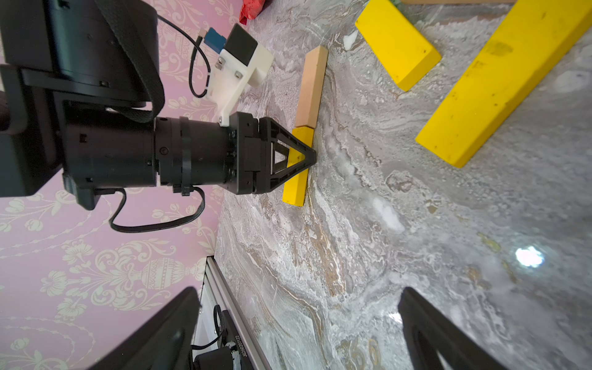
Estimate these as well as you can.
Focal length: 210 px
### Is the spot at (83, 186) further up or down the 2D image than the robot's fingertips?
Up

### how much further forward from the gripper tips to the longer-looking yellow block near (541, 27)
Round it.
6 centimeters

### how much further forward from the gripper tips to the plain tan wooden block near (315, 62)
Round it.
22 centimeters

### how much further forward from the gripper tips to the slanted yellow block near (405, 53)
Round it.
12 centimeters

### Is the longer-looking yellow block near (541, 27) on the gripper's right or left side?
Right

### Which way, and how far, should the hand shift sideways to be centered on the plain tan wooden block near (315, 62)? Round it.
Right 2 centimeters

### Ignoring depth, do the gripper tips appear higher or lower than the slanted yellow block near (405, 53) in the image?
Lower

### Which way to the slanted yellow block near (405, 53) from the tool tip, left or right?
Right

